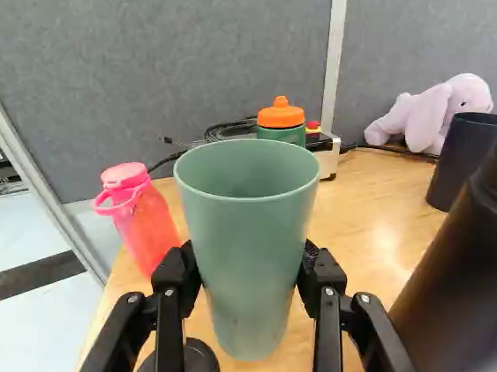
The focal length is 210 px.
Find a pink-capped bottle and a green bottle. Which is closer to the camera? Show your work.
Pink-capped bottle: at (139, 212), depth ≈ 25.1 cm
Green bottle: at (279, 121), depth ≈ 28.9 cm
Compare the depths: 25.1 < 28.9
Closer to the camera: pink-capped bottle
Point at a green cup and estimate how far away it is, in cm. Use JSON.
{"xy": [247, 190], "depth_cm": 15.7}
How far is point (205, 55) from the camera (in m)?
0.519
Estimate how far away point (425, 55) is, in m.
0.621
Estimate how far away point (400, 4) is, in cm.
53.8
